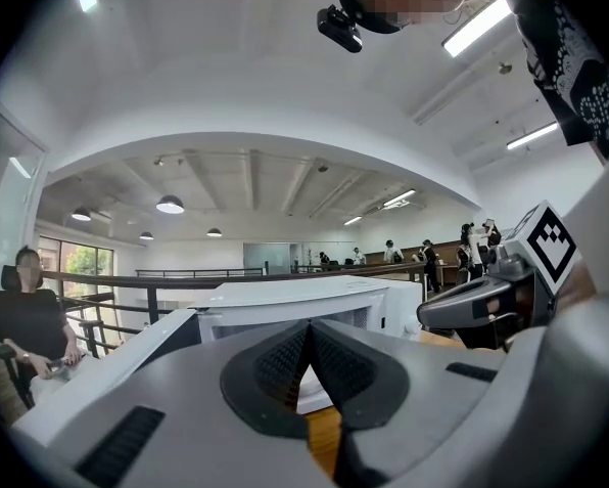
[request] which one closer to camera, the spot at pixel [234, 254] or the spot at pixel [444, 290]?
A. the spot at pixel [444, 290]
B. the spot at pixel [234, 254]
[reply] A
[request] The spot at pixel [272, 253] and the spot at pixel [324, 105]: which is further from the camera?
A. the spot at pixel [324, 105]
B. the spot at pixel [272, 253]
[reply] B
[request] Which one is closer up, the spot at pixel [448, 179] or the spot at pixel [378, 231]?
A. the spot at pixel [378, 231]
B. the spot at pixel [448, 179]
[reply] B
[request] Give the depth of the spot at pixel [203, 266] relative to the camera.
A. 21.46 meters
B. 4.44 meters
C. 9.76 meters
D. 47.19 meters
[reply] B
